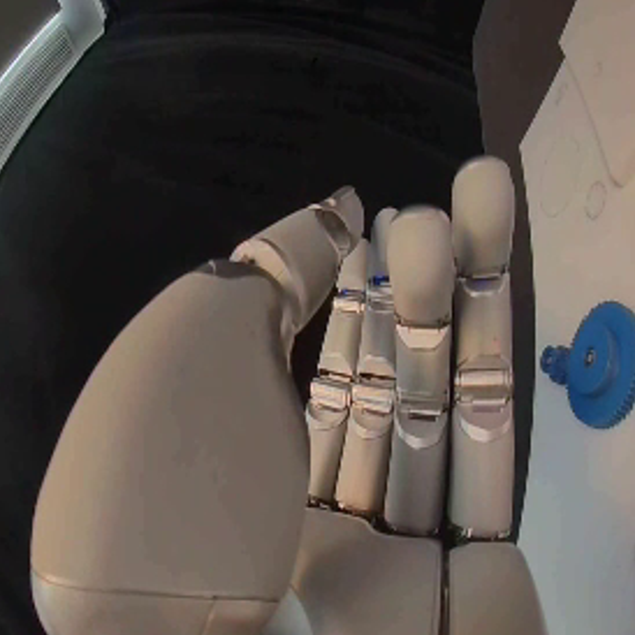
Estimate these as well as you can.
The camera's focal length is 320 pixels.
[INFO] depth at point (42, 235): 671mm.
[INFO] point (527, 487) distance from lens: 220mm.
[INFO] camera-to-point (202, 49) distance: 804mm.
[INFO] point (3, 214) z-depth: 716mm.
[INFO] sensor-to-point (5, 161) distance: 798mm.
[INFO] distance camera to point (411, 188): 637mm.
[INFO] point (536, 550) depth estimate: 184mm.
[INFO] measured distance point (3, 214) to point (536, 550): 1402mm.
